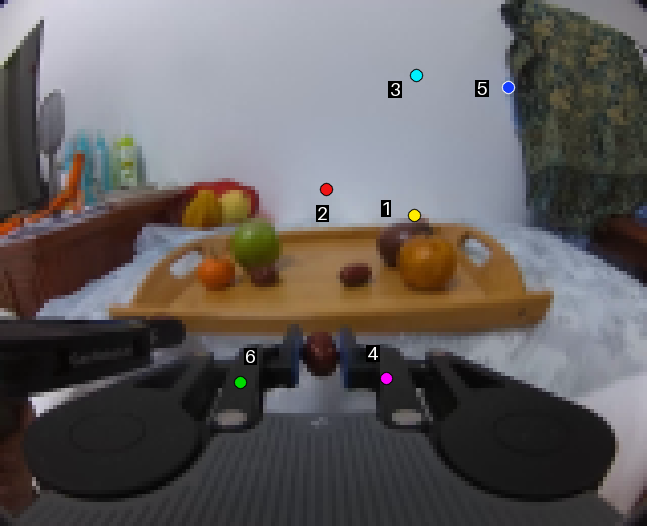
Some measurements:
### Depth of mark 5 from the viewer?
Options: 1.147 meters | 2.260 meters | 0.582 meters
0.582 meters

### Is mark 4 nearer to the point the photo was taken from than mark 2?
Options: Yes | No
Yes

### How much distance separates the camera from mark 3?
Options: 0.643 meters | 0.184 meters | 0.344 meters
0.643 meters

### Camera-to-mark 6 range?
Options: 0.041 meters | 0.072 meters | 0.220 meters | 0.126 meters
0.072 meters

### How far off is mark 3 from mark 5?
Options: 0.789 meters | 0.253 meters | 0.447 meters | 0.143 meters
0.253 meters

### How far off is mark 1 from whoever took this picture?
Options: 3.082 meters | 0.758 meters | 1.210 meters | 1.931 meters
0.758 meters

